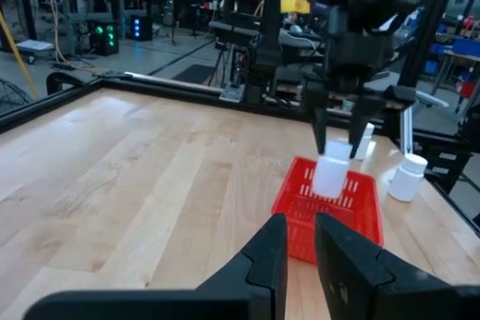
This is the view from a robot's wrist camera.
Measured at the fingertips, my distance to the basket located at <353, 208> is 32 centimeters.
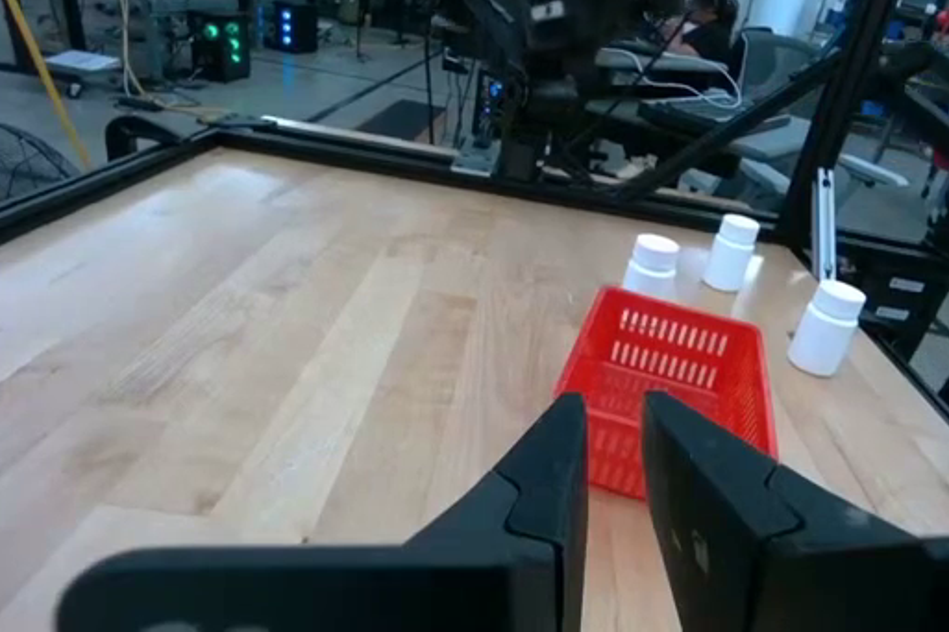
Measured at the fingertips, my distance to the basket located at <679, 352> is 32 centimeters.
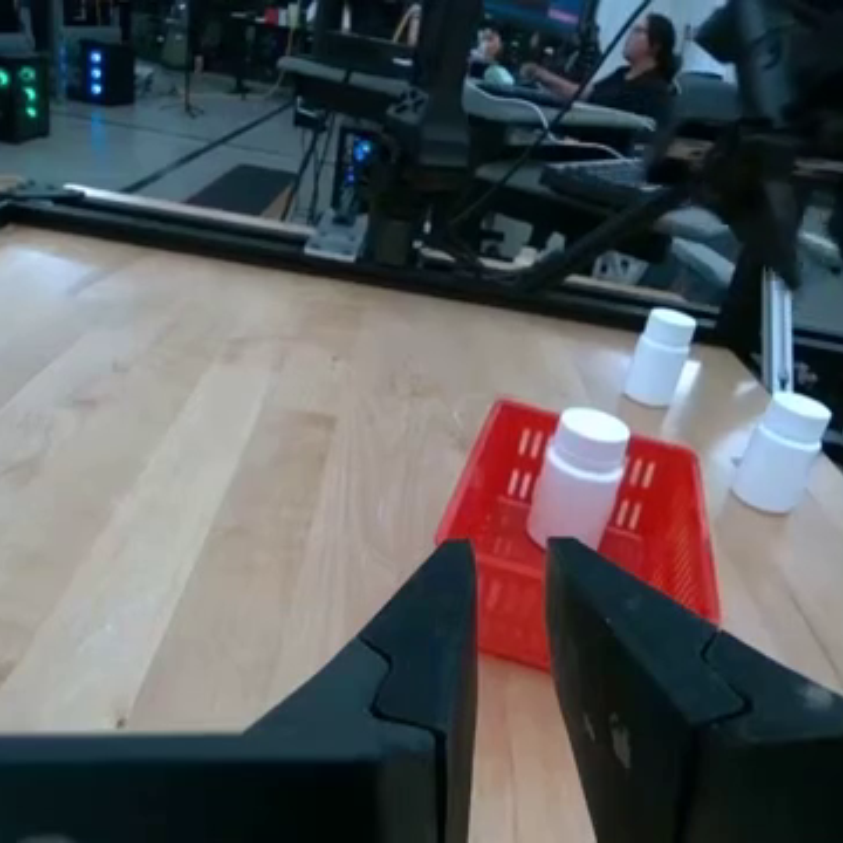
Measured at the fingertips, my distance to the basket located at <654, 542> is 31 centimeters.
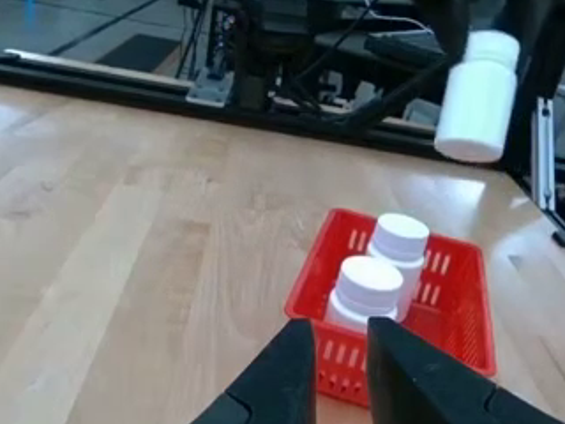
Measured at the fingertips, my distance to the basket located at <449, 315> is 31 centimeters.
